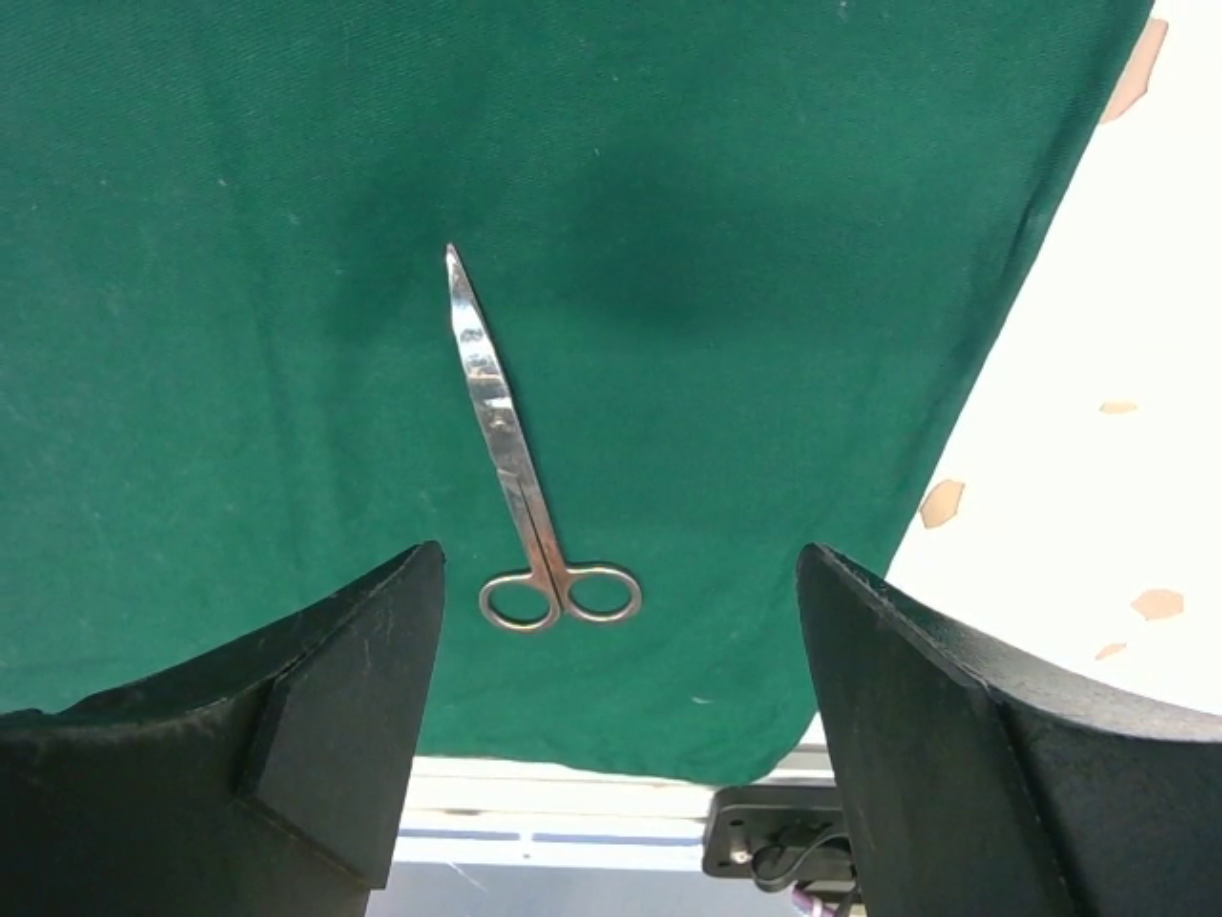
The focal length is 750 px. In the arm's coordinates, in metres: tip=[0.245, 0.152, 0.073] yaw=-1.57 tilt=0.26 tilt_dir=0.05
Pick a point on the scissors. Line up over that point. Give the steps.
Scissors: at (512, 449)
Spot straight below the gripper: (624, 399)
Gap right in the image ≈ -0.031 m
Gap up in the image ≈ -0.016 m
Image right, in the arm's axes = (cos(yaw), sin(yaw)) = (cos(-1.57), sin(-1.57)) = (0.001, -1.000)
Image up, in the arm's axes = (-sin(yaw), cos(yaw)) = (1.000, 0.001)
Move = gap right × image right + gap up × image up = -0.031 × (0.001, -1.000) + (-0.016) × (1.000, 0.001) = (-0.016, 0.031) m
Target = tip + move = (0.245, 0.152) + (-0.016, 0.031) = (0.229, 0.183) m
Distance to move = √((-0.016)² + 0.031²) = 0.035 m
Lined up before moving (within 0.02 m)? 0.035 ≥ 0.02, so no
